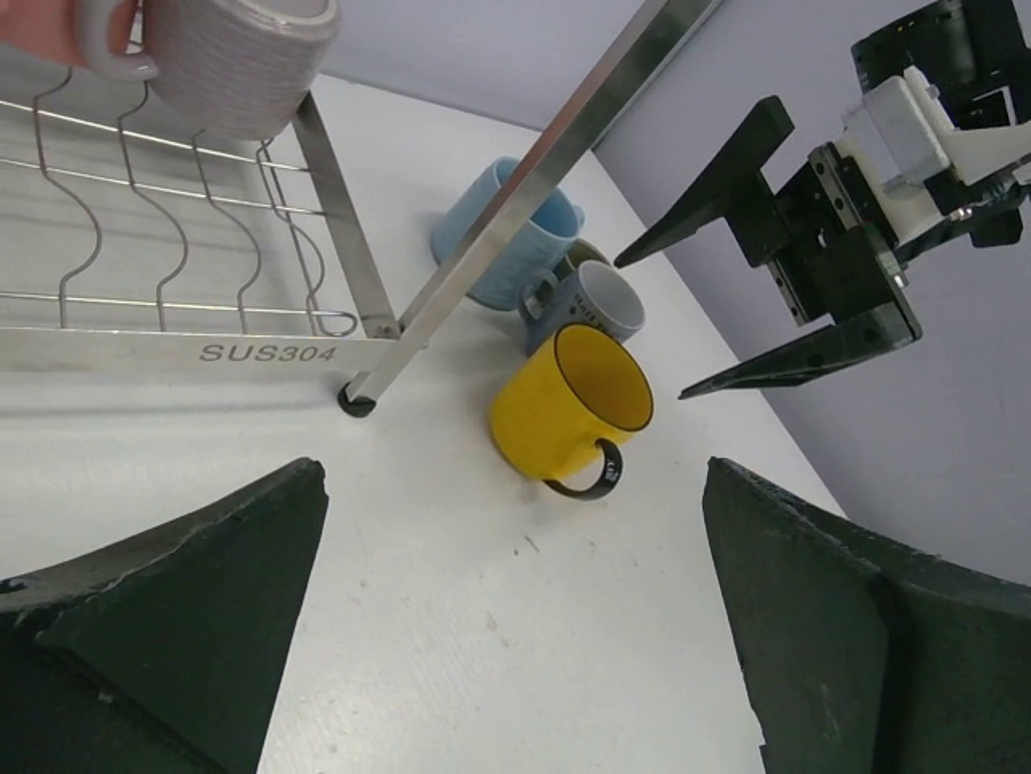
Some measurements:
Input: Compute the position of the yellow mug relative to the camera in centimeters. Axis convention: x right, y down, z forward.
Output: (3.8, 0.5, 39.4)
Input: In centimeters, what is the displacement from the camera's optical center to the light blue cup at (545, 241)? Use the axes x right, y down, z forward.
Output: (2.3, -11.9, 49.4)
